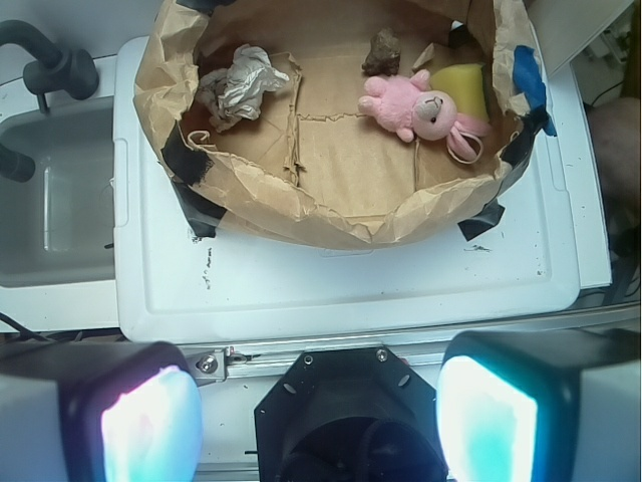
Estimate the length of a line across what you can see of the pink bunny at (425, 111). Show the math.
Actual size ≈ 10.7 cm
Endpoints: (372, 77), (483, 149)
Apparent size = √((483 − 372)² + (149 − 77)²) = 132 px
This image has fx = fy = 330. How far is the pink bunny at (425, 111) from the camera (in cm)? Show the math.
Depth = focal length × actual size ÷ apparent size = 330 × 10.7 ÷ 132 = 26.7 cm
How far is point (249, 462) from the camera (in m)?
0.294
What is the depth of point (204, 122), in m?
0.299
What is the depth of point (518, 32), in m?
0.191
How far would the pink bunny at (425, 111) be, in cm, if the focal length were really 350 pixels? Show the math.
Depth = focal length × actual size ÷ apparent size = 350 × 10.7 ÷ 132 = 28.4 cm
